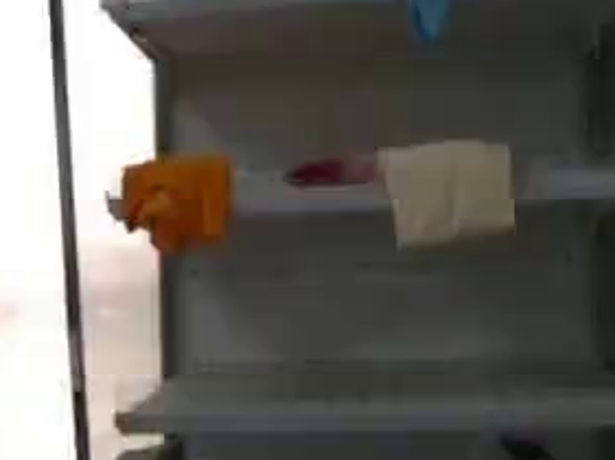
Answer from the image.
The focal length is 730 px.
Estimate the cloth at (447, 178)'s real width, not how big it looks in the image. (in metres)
0.188 m
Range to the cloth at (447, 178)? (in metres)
1.145 m
